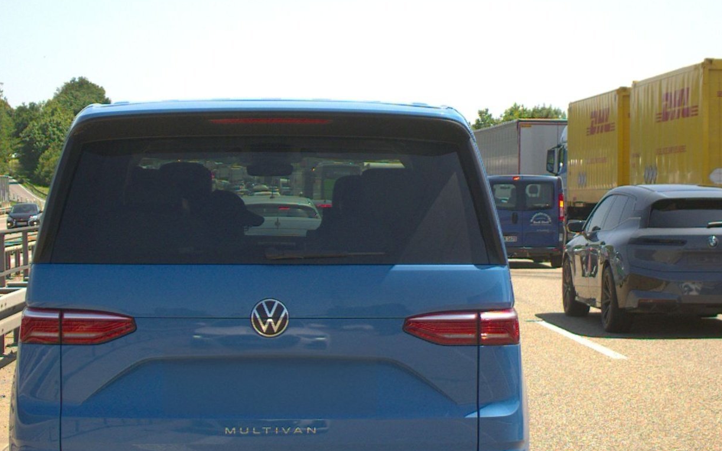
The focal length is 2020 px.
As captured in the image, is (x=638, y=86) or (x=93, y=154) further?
(x=638, y=86)

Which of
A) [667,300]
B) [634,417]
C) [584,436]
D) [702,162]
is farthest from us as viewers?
[702,162]

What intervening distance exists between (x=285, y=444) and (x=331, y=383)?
0.87 feet

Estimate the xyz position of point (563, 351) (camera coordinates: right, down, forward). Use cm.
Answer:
(203, 126, 2039)

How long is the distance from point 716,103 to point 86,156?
32218 mm

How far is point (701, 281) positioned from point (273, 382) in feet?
51.5

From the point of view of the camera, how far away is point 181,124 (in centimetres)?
689

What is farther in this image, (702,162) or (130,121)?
(702,162)

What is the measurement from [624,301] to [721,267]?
5.45 ft

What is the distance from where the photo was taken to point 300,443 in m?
6.80

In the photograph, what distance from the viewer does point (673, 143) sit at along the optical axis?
1670 inches

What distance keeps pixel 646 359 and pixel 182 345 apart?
43.2 ft

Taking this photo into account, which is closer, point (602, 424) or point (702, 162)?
point (602, 424)

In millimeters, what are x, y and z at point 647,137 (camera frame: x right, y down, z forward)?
(6555, -1994, 46644)

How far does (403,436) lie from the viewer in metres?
6.89

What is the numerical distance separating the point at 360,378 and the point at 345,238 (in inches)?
18.8

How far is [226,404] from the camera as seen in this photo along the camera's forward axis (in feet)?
22.7

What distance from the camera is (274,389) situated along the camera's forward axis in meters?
6.95

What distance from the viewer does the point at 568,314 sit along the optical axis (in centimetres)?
2649

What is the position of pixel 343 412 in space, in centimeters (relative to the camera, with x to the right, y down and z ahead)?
(-6, 63, 686)

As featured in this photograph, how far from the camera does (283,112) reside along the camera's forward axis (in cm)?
720

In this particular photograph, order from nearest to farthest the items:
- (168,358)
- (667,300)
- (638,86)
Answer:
(168,358) < (667,300) < (638,86)

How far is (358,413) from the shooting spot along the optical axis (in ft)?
22.5
